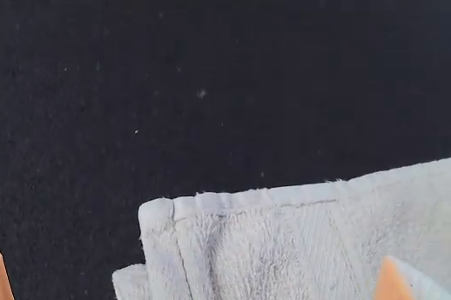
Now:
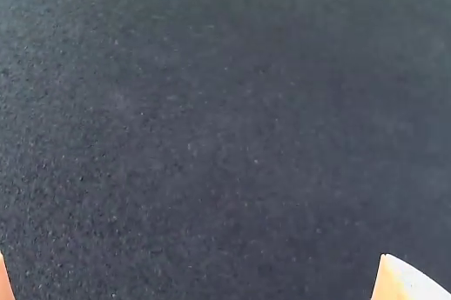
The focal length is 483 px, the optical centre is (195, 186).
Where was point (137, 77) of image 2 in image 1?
out of view
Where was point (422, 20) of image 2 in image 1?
out of view
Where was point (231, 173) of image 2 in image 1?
[2, 1]
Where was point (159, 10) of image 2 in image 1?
out of view
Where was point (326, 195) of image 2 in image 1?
out of view
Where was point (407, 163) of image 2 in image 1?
out of view
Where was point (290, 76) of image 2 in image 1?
out of view
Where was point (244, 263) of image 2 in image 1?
[17, 89]
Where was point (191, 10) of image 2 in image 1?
out of view
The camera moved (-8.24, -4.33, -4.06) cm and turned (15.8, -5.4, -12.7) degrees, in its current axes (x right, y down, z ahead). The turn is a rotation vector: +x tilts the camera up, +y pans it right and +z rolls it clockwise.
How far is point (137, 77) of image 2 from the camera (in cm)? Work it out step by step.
Match in image 1: out of view, so can't triangulate
Depth ≈ 30.3 cm
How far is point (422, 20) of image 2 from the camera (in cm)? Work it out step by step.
Match in image 1: out of view, so can't triangulate
Depth ≈ 41.3 cm
